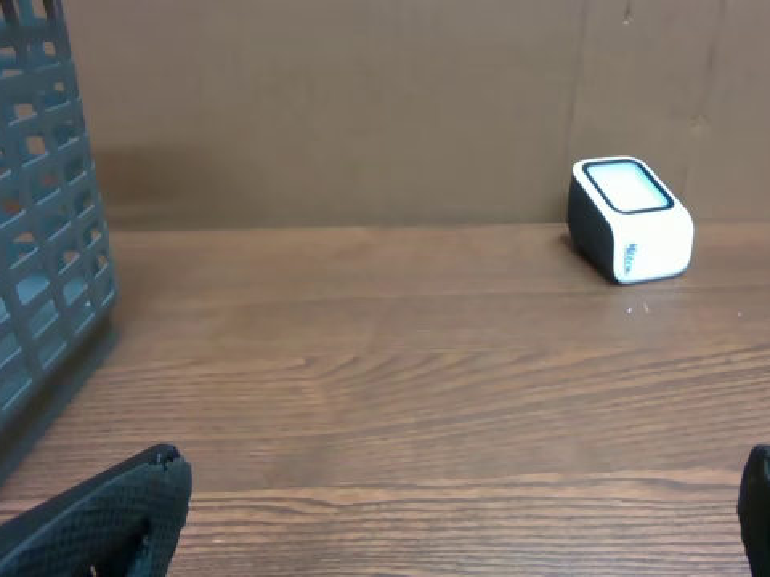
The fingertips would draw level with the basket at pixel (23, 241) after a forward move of 20 centimeters.
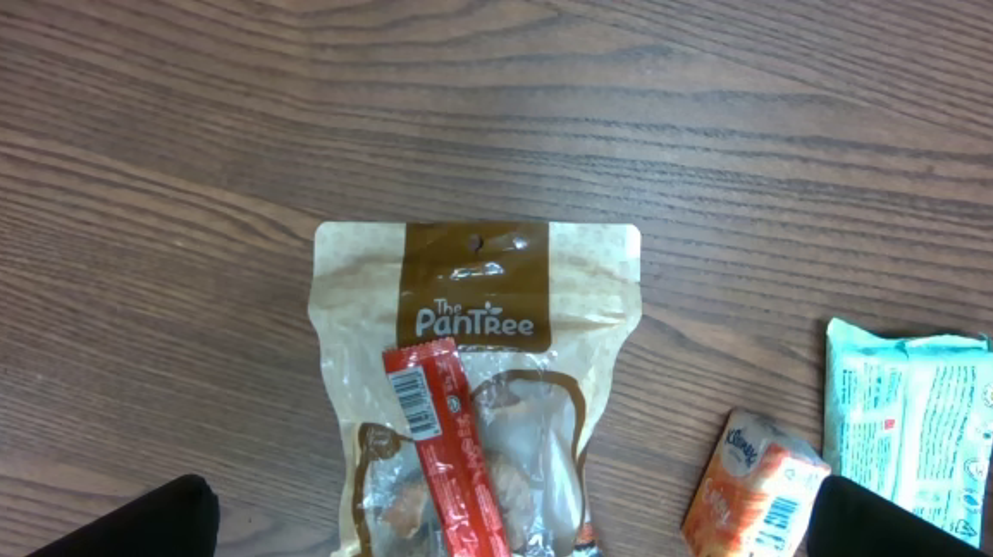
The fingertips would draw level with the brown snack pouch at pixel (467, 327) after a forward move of 15 centimeters.
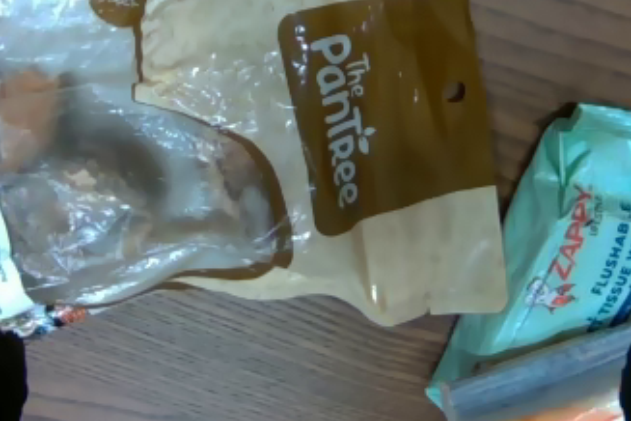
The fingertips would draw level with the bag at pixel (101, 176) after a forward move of 10 centimeters.
